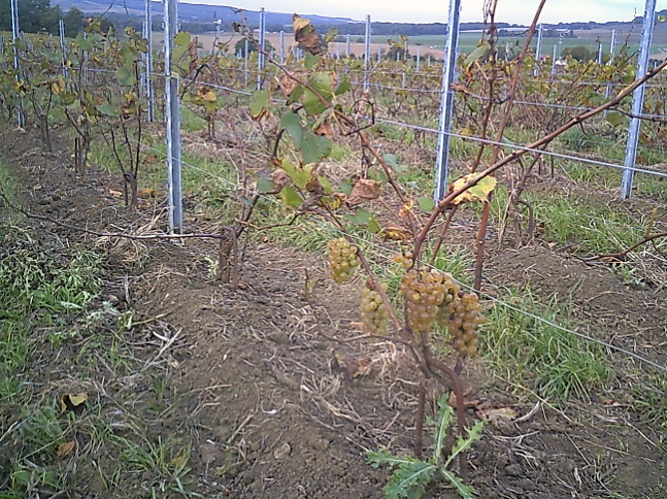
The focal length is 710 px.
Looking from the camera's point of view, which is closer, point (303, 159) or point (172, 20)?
point (303, 159)

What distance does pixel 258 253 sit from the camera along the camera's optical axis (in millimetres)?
3488

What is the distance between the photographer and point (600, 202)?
14.8 feet

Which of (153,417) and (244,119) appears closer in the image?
(153,417)

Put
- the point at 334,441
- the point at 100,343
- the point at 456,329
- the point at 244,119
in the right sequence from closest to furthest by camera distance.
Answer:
the point at 456,329 < the point at 334,441 < the point at 100,343 < the point at 244,119

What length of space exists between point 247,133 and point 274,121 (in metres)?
0.52

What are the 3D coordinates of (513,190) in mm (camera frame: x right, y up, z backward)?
(874, 287, -3418)

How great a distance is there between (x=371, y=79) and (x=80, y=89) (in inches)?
206

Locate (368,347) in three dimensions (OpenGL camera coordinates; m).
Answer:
(0.12, -0.35, -2.49)

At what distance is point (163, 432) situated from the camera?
204 centimetres

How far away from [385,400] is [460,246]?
141 centimetres

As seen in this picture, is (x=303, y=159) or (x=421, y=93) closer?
(x=303, y=159)

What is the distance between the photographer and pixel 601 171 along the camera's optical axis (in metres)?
5.45

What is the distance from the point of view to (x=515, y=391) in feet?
7.66

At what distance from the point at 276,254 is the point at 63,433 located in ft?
5.38

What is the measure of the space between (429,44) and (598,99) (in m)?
6.52

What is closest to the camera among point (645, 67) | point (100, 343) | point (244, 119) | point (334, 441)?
point (334, 441)

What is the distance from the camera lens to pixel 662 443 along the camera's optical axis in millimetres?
2133

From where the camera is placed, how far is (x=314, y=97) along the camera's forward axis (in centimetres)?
187

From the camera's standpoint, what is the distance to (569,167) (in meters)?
5.42

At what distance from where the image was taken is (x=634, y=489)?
1.92m

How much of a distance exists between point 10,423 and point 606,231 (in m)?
2.97

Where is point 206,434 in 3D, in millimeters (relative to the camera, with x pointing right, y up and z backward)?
(-365, -532, -2029)
